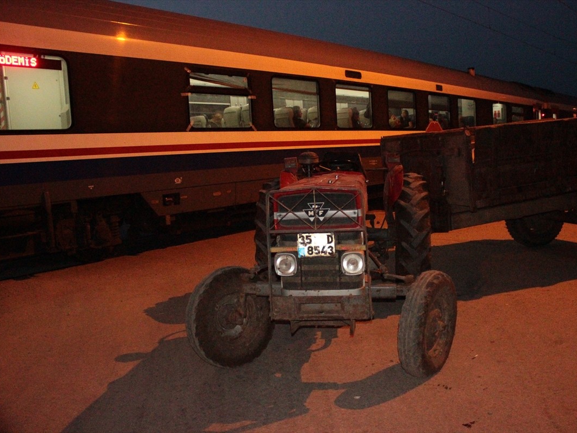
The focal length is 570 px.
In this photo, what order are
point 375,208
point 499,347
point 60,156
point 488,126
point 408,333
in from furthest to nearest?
point 375,208 → point 60,156 → point 488,126 → point 499,347 → point 408,333

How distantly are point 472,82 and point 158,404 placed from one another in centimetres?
1584

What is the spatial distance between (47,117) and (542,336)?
6.94 metres

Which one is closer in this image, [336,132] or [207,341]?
[207,341]

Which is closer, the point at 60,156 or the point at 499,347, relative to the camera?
the point at 499,347

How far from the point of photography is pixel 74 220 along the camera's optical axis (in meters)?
8.88

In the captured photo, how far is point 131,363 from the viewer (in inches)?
203

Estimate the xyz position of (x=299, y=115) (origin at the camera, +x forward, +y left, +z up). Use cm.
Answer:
(1165, -22, 207)

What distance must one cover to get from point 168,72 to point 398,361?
643 cm

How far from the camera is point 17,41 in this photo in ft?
25.4

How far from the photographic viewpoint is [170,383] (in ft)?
15.4

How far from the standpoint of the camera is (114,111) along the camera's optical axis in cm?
879

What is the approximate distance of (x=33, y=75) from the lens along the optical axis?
8.06m

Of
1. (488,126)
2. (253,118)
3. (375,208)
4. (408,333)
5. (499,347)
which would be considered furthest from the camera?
(375,208)

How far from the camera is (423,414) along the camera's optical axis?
3.96 m

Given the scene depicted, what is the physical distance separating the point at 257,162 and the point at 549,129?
5366 mm

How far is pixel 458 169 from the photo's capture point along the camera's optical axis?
21.4ft

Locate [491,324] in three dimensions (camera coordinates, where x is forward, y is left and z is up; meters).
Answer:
(5.75, -2.06, -1.09)

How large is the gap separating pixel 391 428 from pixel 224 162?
7166 millimetres

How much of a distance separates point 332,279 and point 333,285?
6 centimetres

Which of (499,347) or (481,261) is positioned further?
(481,261)

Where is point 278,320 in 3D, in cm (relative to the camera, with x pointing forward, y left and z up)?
(465, 8, -85)

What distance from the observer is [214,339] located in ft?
15.4
